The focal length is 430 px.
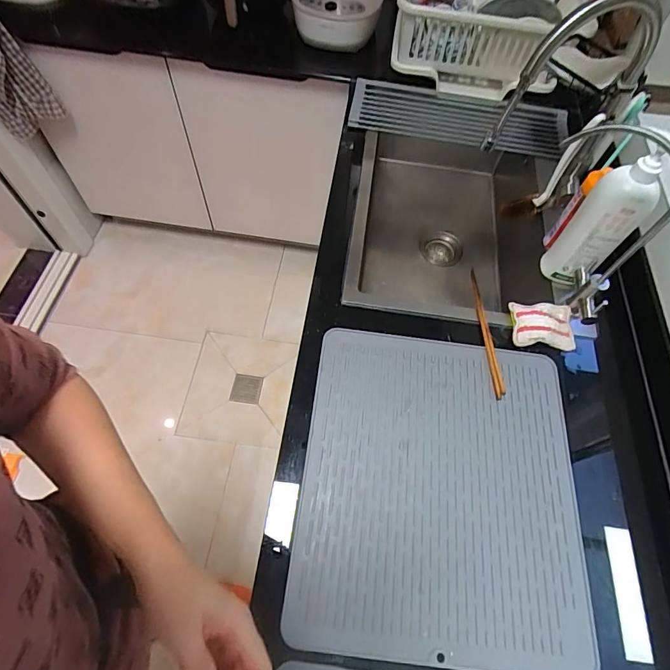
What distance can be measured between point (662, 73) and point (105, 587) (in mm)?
1303

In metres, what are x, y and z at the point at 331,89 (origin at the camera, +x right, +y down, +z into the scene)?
(-0.009, -0.628, 1.089)

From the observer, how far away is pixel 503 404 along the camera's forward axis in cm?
67.1

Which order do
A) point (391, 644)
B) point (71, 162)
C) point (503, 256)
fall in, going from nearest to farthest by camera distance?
point (391, 644), point (503, 256), point (71, 162)

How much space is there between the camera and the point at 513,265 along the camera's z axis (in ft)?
3.382

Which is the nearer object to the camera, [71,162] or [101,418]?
[101,418]

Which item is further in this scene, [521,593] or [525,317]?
[525,317]

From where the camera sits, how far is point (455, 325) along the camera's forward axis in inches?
28.61

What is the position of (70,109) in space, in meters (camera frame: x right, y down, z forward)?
(-0.847, -0.724, 1.378)

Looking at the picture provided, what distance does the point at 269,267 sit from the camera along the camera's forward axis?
1.682 m

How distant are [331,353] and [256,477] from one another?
0.826 m

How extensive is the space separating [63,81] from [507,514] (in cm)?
164.2

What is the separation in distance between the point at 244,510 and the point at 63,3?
1.538m

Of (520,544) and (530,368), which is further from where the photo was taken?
(530,368)

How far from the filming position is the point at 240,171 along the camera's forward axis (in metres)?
1.496

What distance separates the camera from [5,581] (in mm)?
237

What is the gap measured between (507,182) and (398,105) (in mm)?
347

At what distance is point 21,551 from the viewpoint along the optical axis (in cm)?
24.7

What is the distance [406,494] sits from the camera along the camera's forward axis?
600 mm

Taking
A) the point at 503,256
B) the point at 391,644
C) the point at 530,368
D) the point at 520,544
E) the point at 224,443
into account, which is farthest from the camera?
the point at 224,443

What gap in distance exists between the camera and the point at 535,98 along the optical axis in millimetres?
944

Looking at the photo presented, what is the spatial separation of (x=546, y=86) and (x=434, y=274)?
1.508 feet

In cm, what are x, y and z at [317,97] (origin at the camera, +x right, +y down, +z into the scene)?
(-4.4, -61.8, 110.7)
